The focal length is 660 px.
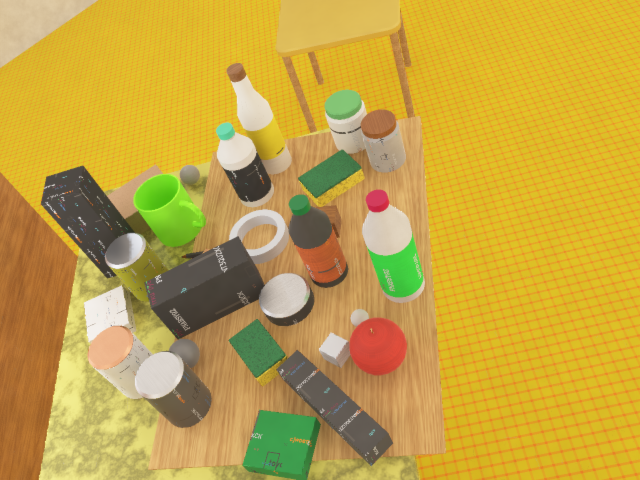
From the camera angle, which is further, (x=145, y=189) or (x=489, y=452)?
(x=489, y=452)

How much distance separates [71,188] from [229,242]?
0.893 ft

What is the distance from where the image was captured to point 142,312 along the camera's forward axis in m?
1.160

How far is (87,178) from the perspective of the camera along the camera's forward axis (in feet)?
3.642

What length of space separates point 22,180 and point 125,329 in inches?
91.41

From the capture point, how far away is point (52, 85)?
11.409 ft

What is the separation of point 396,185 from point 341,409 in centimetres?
44.2

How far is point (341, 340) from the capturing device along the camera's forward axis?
976 millimetres

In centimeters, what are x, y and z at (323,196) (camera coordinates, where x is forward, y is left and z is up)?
(118.0, -0.6, 7.7)

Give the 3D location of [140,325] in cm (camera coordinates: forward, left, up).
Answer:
(114.3, 30.9, -14.7)

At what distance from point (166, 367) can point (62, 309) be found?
0.613 metres

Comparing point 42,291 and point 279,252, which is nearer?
point 279,252

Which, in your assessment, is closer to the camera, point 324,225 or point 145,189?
point 324,225

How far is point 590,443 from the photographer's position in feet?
5.482

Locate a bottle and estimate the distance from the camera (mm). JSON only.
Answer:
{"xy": [243, 167], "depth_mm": 1165}

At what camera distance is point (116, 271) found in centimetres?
110.3

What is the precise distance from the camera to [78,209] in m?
1.094

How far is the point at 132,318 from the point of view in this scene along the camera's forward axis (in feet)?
3.760

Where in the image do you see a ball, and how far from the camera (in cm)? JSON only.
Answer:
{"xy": [186, 351], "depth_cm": 102.4}
